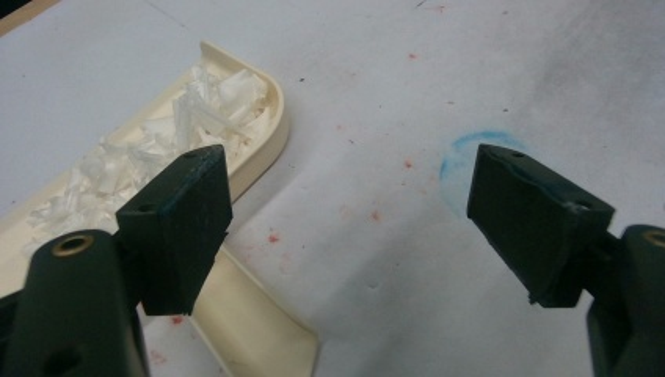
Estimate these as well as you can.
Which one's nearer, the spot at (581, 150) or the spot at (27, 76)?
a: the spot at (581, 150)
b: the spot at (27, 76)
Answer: a: the spot at (581, 150)
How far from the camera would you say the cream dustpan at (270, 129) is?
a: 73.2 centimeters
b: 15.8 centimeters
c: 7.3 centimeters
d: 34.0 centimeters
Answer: b: 15.8 centimeters
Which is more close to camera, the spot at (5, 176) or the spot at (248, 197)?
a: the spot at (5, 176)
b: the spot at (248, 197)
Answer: b: the spot at (248, 197)
